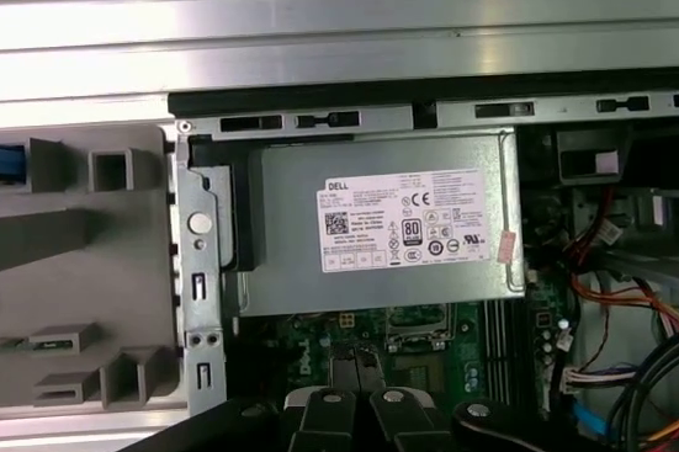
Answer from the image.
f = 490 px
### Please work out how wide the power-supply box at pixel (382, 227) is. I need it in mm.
~75 millimeters.

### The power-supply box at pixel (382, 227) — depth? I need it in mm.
~221 millimeters.

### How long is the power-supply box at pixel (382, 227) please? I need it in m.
~0.118 meters.

